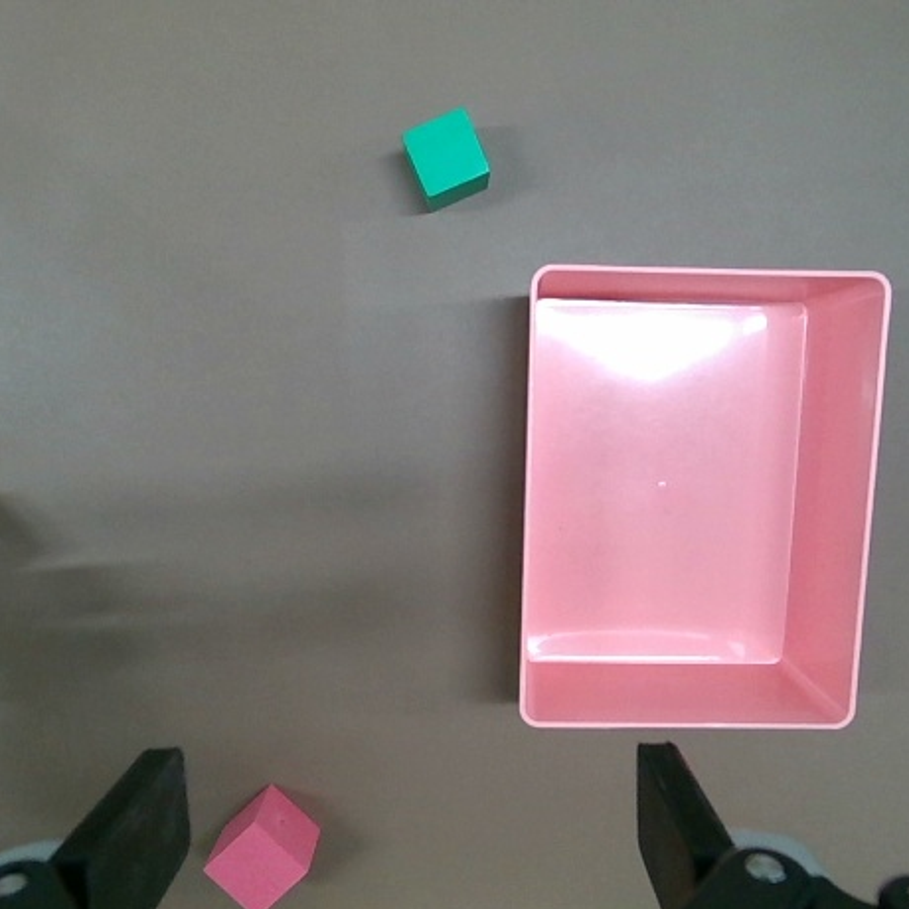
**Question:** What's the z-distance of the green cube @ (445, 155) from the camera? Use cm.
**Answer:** 54.6 cm

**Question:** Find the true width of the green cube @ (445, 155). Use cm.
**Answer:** 5.2 cm

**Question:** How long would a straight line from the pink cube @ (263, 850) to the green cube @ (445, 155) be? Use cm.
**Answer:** 54.9 cm

